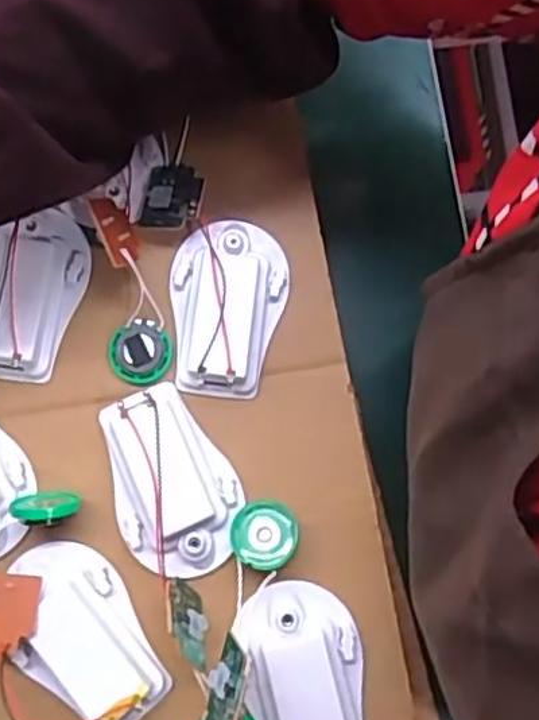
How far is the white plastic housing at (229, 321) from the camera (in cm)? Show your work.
Opposite edges: (229, 219), (229, 398)
Physical span ≈ 8.0 cm
Span in the image = 398 - 219 = 179 px
Focal length ≈ 780 px
Distance = focal length × physical span / span in the image = 780 × 8.0 / 179 = 34.9 cm
